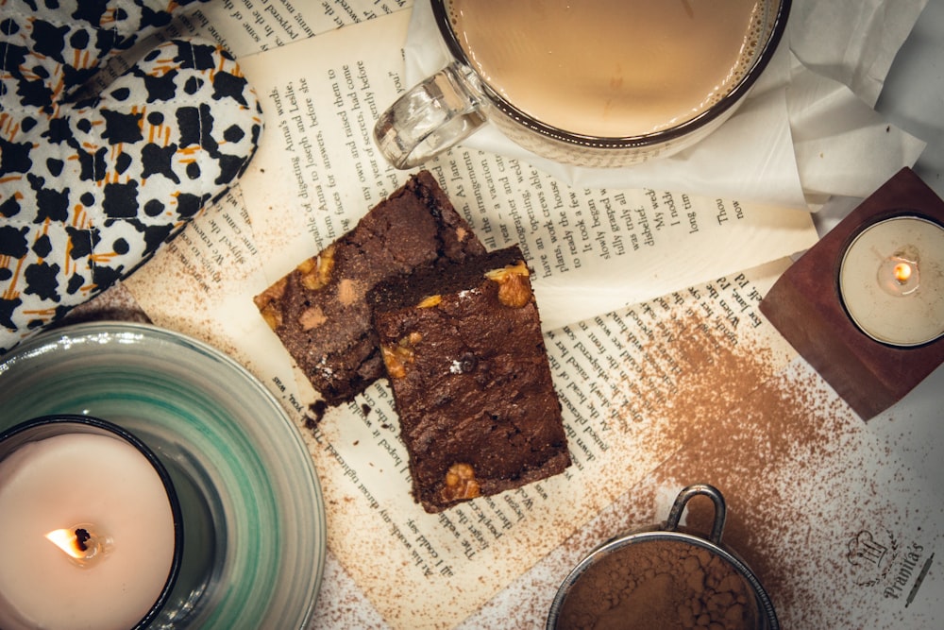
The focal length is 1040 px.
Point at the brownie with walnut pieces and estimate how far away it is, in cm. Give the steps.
Location: (470, 379)
Edges: (449, 265), (491, 494)
Span in pixels = √((491 − 449)² + (494 − 265)²) = 233 px
True span ≈ 6.7 cm
Depth = focal length × true span / span in pixels = 1040 × 6.7 / 233 = 29.9 cm
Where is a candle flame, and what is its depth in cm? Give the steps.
Location: (79, 544)
Edges: (46, 534), (107, 552)
Span in pixels = √((107 − 46)² + (552 − 534)²) = 64 px
True span ≈ 1.7 cm
Depth = focal length × true span / span in pixels = 1040 × 1.7 / 64 = 27.6 cm
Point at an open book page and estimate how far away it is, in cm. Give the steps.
Location: (480, 186)
Edges: (268, 125), (806, 247)
Span in pixels = √((806 − 268)² + (247 − 125)²) = 552 px
True span ≈ 17.1 cm
Depth = focal length × true span / span in pixels = 1040 × 17.1 / 552 = 32.2 cm
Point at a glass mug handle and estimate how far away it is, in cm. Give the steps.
Location: (430, 117)
Edges: (383, 154), (476, 81)
Span in pixels = √((476 − 383)² + (154 − 81)²) = 118 px
True span ≈ 3.0 cm
Depth = focal length × true span / span in pixels = 1040 × 3.0 / 118 = 26.4 cm
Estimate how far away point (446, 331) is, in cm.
29.8
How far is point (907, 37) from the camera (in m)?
0.30
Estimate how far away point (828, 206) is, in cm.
32.0
